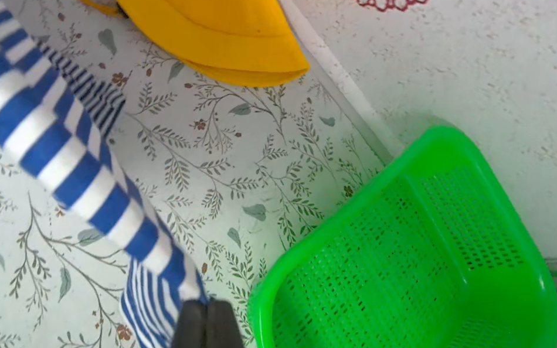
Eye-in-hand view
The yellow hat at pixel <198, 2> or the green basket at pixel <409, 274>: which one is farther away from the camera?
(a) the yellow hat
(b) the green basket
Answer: b
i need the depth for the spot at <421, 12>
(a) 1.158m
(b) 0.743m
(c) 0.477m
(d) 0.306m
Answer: c
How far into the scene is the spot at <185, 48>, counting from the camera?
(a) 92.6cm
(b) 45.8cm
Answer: b
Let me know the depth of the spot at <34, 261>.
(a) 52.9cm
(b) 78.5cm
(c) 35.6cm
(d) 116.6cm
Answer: c
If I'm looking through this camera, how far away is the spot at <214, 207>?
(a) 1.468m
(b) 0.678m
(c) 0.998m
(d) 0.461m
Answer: d
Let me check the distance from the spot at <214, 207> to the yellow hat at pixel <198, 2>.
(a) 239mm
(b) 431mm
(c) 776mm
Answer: a
